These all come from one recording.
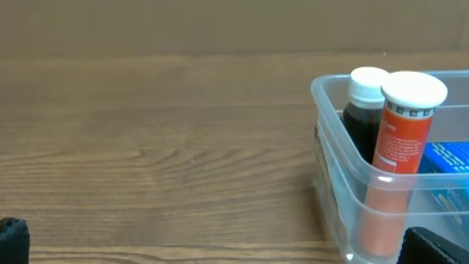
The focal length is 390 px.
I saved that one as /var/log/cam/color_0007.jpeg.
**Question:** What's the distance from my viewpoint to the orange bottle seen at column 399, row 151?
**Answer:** approximately 23.0 cm

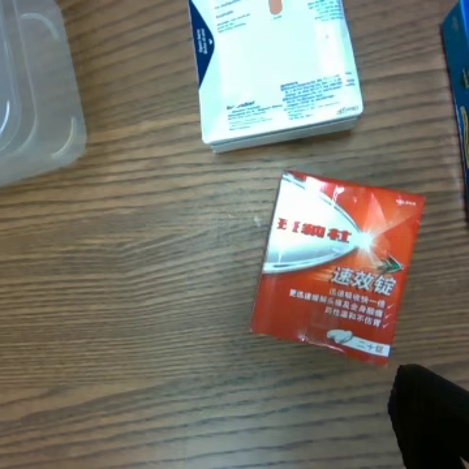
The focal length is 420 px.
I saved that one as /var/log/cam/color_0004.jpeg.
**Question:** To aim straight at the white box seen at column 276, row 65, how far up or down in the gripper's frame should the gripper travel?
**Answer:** 6.0 cm up

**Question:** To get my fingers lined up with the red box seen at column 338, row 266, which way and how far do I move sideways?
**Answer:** 7.6 cm to the right

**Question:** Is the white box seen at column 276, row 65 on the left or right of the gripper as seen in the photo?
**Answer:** right

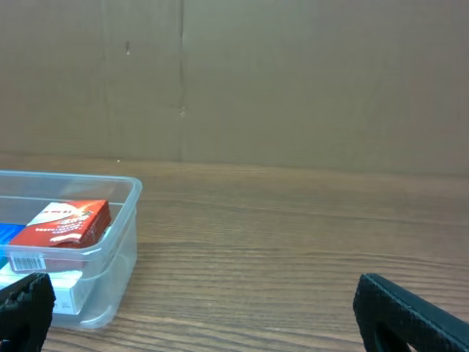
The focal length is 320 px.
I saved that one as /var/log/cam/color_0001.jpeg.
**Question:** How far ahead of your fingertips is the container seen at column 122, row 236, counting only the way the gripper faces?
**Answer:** approximately 16.8 cm

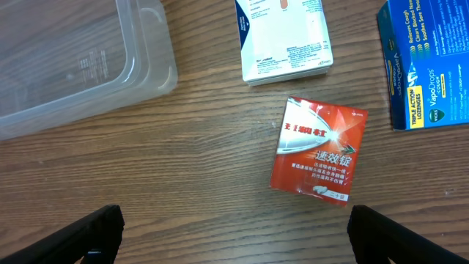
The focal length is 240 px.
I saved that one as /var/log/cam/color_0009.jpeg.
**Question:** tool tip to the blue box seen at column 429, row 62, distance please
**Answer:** approximately 20.4 cm

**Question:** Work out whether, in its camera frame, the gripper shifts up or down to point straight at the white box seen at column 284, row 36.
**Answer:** up

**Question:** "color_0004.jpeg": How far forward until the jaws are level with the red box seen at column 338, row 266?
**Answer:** approximately 11.3 cm

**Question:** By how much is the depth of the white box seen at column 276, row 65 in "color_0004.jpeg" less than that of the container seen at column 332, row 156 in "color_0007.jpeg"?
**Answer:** 6.0 cm

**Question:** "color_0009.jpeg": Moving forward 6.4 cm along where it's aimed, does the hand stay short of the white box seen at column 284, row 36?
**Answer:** yes

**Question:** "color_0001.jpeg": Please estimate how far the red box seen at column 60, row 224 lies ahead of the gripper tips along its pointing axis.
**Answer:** approximately 19.4 cm

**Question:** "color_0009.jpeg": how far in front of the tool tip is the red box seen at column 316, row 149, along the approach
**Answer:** approximately 11.4 cm

